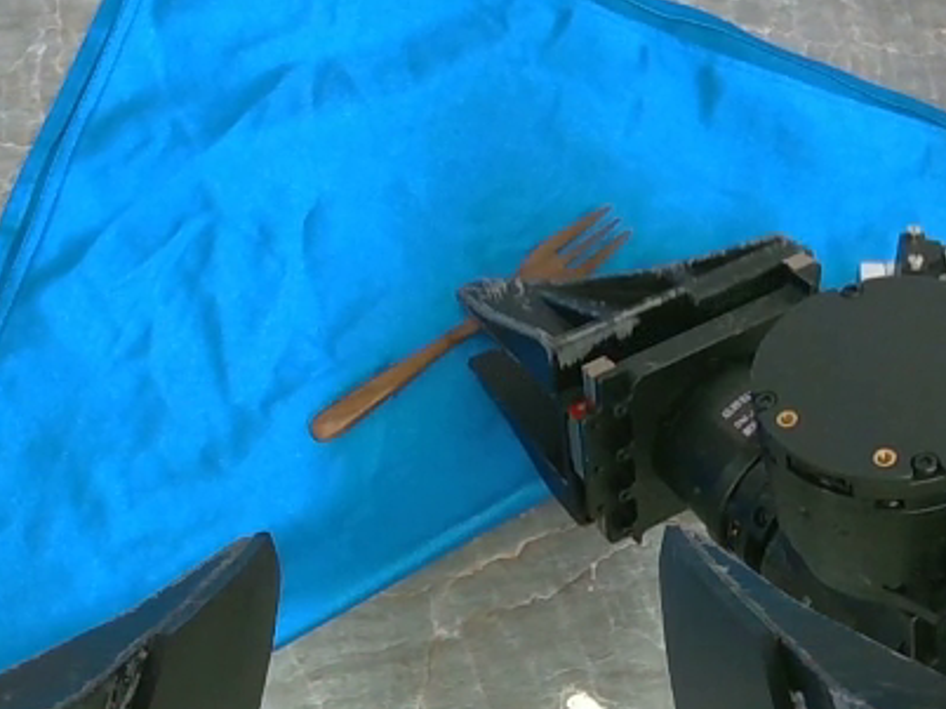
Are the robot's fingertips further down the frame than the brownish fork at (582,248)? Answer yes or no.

Yes

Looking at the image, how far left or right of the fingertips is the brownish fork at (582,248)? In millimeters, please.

49 to the right

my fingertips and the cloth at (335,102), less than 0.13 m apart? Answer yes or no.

No

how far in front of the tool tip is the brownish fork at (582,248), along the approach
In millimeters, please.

246

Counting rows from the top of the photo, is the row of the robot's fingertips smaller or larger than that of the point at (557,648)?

Smaller

